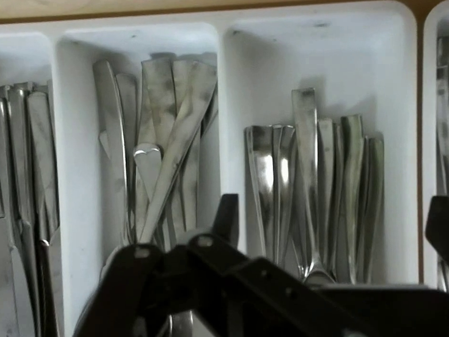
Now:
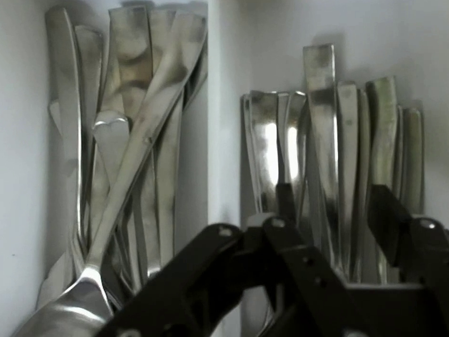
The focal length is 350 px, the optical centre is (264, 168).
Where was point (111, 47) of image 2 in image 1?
[143, 90]
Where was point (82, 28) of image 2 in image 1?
[121, 75]
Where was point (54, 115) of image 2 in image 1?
[103, 143]
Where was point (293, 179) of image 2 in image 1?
[285, 193]
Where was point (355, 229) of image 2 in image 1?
[331, 230]
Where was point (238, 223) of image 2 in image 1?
[244, 225]
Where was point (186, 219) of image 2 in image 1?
[206, 221]
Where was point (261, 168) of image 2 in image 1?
[261, 184]
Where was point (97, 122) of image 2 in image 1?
[137, 151]
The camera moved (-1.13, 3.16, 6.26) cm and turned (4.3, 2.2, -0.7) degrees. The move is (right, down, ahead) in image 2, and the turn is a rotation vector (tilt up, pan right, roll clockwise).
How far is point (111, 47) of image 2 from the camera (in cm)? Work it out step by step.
Same point in image 1: (143, 90)
Lens distortion: small
With the camera's turn undone = (143, 90) rotated by (-4.3, -2.2, 0.7) degrees = (130, 115)
Parallax in y = 115 - 47 = 68 px
Pixels from centre = 115 - 168 = -53 px
Depth = (focal length * move down - pixels from centre * move ahead) / parallax = (350 * 3.16 - (-53) * 6.26) / 68 = (1106 - (-331.78)) / 68 = 1437.78 / 68 = 21.1 cm
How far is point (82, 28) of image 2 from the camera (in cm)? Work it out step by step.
Same point in image 1: (121, 75)
Lens distortion: small
With the camera's turn undone = (121, 75) rotated by (-4.3, -2.2, 0.7) degrees = (109, 100)
Parallax in y = 100 - 28 = 72 px
Pixels from centre = 100 - 168 = -68 px
Depth = (focal length * move down - pixels from centre * move ahead) / parallax = (350 * 3.16 - (-68) * 6.26) / 72 = (1106 - (-425.68)) / 72 = 1531.68 / 72 = 21.3 cm
